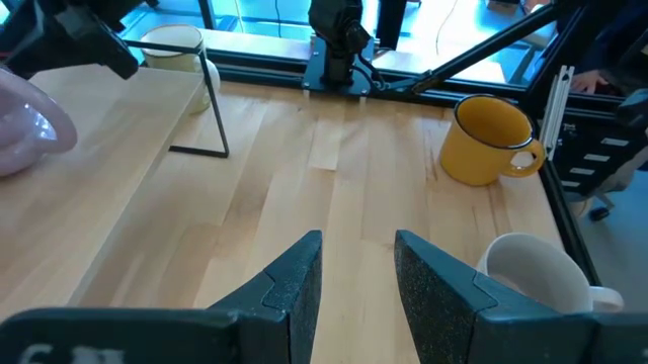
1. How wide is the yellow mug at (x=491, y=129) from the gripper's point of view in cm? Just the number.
14.0
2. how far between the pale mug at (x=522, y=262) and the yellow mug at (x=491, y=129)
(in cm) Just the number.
22.5
